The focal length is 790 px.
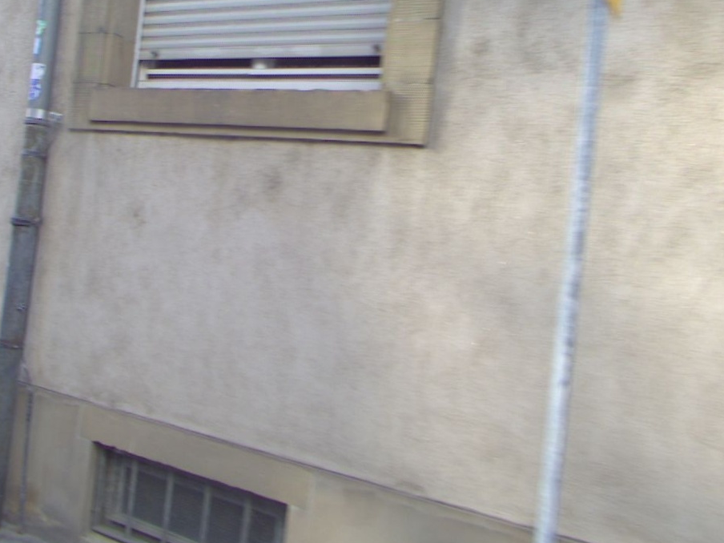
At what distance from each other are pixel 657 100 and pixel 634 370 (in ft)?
2.57

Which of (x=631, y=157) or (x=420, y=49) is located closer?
(x=631, y=157)

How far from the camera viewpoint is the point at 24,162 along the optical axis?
3.35 meters

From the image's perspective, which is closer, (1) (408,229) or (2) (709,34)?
(2) (709,34)

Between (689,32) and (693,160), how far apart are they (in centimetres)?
36

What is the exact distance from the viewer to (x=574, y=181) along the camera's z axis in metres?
2.58

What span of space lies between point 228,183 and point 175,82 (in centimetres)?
69

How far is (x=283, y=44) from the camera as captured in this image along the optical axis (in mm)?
3198

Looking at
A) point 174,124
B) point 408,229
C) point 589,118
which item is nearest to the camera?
point 589,118

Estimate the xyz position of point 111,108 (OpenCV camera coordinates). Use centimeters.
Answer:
(-108, -68, 328)

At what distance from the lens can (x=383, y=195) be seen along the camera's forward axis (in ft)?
9.25

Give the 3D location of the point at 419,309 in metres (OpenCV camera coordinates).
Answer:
(0.19, 0.12, 2.74)

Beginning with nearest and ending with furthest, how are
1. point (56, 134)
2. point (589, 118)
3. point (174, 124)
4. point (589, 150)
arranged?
1. point (589, 150)
2. point (589, 118)
3. point (174, 124)
4. point (56, 134)

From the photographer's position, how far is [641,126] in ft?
8.26

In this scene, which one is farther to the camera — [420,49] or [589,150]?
[420,49]

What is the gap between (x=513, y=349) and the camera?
8.56 ft

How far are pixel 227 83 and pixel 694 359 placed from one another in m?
2.05

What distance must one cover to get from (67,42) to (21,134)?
48 centimetres

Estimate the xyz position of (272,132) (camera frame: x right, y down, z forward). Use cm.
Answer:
(-35, -51, 298)

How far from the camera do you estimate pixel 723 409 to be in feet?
7.84

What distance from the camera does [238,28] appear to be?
329 centimetres

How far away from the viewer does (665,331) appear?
8.07 feet

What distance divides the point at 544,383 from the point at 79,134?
2.19 m
